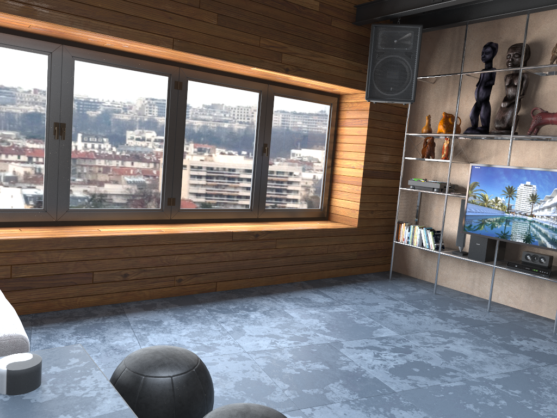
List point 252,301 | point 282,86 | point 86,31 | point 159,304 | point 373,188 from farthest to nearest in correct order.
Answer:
point 373,188, point 282,86, point 252,301, point 159,304, point 86,31

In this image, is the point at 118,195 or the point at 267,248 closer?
the point at 118,195

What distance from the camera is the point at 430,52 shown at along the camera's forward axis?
5228 mm

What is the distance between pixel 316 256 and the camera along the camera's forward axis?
4.88 metres

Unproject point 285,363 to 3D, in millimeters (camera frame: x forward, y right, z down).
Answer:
(2879, 44, 926)

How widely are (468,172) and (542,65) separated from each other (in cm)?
117

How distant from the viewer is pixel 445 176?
200 inches

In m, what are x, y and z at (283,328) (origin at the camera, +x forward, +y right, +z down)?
(3.46, 0.04, 0.86)

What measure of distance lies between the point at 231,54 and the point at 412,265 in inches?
120

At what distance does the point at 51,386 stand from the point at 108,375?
3.48ft

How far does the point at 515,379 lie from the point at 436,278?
1850mm

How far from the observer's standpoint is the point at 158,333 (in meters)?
3.16

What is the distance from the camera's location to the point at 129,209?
412 centimetres

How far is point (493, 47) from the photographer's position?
4464mm

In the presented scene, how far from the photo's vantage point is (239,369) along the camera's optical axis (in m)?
2.74

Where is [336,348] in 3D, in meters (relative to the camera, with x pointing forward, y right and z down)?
(3.18, 0.38, 0.92)

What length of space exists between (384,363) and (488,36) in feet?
11.3

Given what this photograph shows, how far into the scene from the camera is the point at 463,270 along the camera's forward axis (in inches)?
194

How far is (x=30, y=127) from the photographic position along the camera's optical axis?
3.59 meters

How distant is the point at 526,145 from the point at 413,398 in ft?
9.44

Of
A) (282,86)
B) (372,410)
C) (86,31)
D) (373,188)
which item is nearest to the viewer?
(372,410)

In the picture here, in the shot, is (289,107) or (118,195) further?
(289,107)

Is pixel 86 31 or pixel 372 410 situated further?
pixel 86 31
